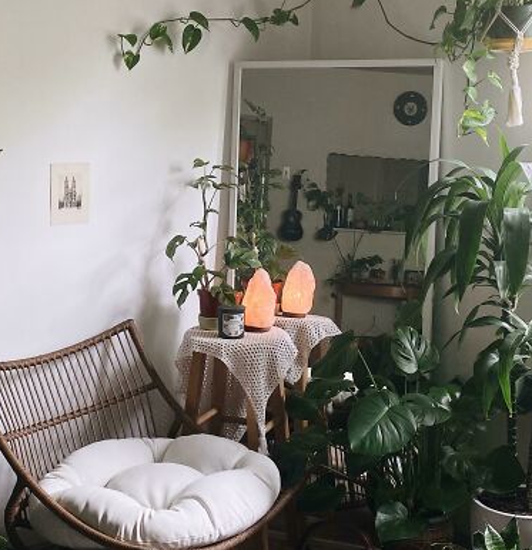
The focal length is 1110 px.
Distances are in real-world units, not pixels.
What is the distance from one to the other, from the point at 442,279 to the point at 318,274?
43cm

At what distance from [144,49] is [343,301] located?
105 centimetres

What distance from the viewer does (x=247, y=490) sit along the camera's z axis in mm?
2994

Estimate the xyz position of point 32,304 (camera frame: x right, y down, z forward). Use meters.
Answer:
(-0.72, 0.09, 3.41)

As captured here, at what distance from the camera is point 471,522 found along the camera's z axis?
3134 mm

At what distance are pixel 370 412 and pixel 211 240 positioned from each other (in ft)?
3.85

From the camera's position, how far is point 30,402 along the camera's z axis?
3.37 metres

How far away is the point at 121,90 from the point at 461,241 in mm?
1272

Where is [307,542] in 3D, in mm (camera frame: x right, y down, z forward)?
(124, 799, 3259)

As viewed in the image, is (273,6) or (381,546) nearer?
(381,546)

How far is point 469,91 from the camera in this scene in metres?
3.34

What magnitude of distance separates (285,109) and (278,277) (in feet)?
1.97

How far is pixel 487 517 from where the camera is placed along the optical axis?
9.79 feet

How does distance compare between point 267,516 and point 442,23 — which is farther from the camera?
point 442,23

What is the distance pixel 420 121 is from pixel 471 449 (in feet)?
3.69

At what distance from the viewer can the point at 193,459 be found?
3.23 meters

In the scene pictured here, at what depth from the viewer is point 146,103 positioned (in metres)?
3.64

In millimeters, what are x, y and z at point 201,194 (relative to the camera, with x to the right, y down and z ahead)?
(-221, -275, 3833)

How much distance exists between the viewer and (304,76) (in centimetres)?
382

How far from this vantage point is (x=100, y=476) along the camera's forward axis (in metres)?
3.11

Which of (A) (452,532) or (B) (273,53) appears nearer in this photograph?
(A) (452,532)
